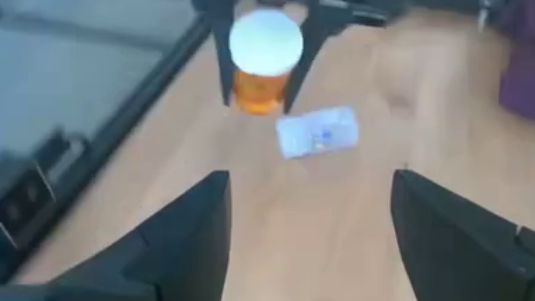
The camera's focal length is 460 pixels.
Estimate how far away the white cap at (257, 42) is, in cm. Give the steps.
Actual span ≈ 4.3 cm
Edges: (230, 42), (301, 42)
Span in pixels = 301 - 230 = 71 px
Depth = focal length × actual span / span in pixels = 460 × 4.3 / 71 = 27.9 cm
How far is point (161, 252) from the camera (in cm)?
6.4
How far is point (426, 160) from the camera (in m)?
0.37
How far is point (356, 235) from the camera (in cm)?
31.3
